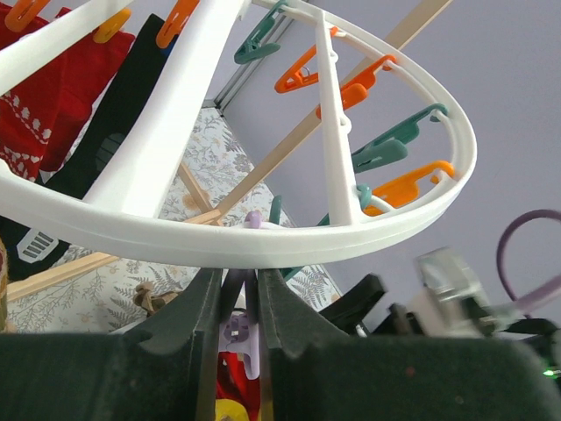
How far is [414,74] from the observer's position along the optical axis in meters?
0.227

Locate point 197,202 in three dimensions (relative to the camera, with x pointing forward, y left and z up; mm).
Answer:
(768, 173, 17)

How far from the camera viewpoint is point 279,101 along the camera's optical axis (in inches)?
37.19

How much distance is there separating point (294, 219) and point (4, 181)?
877mm

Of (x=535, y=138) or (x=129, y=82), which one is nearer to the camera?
(x=129, y=82)

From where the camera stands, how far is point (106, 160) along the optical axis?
43.6 cm

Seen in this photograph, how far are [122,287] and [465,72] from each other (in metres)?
0.699

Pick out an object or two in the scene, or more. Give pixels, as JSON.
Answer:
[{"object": "hanger", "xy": [162, 237]}]

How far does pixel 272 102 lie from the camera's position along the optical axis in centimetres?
95.6

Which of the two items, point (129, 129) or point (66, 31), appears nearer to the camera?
point (66, 31)

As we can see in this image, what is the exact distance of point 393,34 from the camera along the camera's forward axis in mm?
488

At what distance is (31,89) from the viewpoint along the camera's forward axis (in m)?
0.345

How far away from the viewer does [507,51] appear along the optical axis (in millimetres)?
661

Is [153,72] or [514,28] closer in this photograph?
[153,72]

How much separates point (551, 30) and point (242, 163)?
0.623 meters

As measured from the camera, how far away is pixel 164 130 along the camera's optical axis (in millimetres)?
137

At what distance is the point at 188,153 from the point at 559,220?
70.8 cm

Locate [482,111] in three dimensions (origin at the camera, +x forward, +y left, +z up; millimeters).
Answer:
(704, -358, 176)
